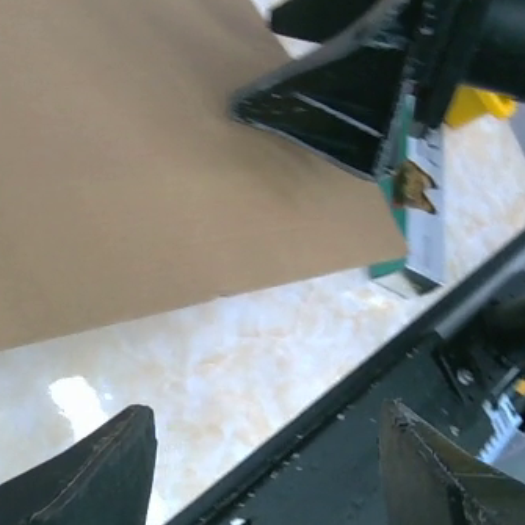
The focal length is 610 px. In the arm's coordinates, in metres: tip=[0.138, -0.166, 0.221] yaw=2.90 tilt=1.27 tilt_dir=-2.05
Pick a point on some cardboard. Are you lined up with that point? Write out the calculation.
Cardboard: at (66, 168)
Going straight down, the gripper lands at: (21, 480)
Error right in the image ≈ -0.025 m, ignoring height (the point only appears right of the landing spot because of the viewpoint)
Error up in the image ≈ 0.119 m
Image right, in the arm's axes = (cos(yaw), sin(yaw)) = (cos(2.90), sin(2.90)) = (-0.971, 0.239)
Image up, in the arm's axes = (-sin(yaw), cos(yaw)) = (-0.239, -0.971)
Move = error right · image right + error up · image up = -0.025 · (-0.971, 0.239) + 0.119 · (-0.239, -0.971) = (-0.004, -0.122) m
Target = tip + move = (0.138, -0.166) + (-0.004, -0.122) = (0.134, -0.288) m
Distance to move = √((-0.004)² + (-0.122)²) = 0.122 m
Lined up (within 0.02 m)? 0.122 ≥ 0.02, so no
